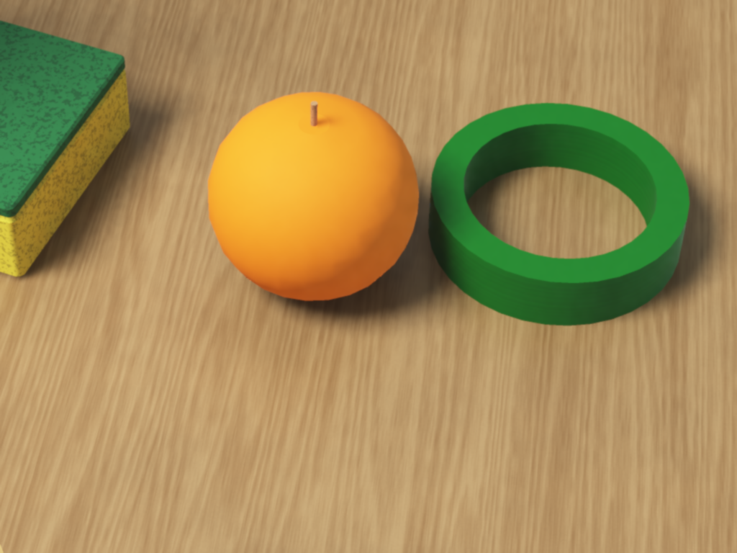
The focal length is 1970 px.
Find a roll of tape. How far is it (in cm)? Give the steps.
Location: (546, 277)
Edges: (430, 193), (683, 235)
Span in pixels = sqrt((683 - 430)^2 + (235 - 193)^2) = 256 px
Real span ≈ 9.9 cm
Depth = focal length * real span / span in pixels = 1970 * 9.9 / 256 = 76.2 cm
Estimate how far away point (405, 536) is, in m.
0.686
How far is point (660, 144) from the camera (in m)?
0.792
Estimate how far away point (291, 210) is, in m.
0.709
